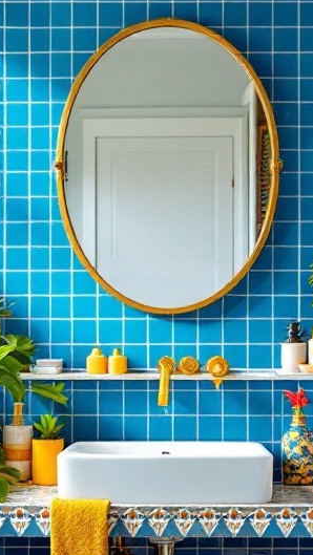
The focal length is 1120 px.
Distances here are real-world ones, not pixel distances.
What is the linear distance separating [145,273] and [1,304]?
46cm

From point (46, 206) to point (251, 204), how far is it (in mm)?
634

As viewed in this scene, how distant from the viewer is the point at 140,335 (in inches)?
137

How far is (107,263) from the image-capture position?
3450 millimetres

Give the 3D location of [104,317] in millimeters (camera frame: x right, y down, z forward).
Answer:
(-161, 124, 3479)

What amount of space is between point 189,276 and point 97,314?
0.31 meters

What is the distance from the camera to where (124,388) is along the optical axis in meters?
3.45

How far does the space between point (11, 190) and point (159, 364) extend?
72 cm

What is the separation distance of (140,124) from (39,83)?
350 mm

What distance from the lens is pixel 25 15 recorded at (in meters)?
3.52

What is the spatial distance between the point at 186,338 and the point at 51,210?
0.58 metres

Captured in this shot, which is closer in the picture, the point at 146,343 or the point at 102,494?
the point at 102,494

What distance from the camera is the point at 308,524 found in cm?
294

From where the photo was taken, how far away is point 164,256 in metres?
3.44

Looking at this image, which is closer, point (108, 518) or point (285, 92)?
point (108, 518)

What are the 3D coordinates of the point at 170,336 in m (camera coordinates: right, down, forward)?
(0.04, 0.18, 3.47)

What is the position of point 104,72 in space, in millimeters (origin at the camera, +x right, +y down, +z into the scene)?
(-158, -621, 3468)

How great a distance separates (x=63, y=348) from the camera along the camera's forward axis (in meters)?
3.49

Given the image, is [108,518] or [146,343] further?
[146,343]

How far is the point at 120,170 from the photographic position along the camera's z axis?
345 centimetres

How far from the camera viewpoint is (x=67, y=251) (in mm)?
3492
